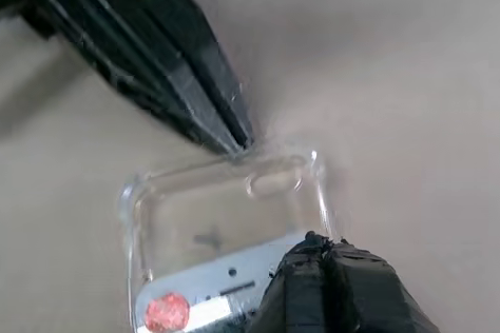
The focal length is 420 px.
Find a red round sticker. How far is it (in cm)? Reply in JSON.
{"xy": [167, 316], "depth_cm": 10.1}
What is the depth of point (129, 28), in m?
0.101
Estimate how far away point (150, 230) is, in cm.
11.5
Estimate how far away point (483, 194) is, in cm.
10.7
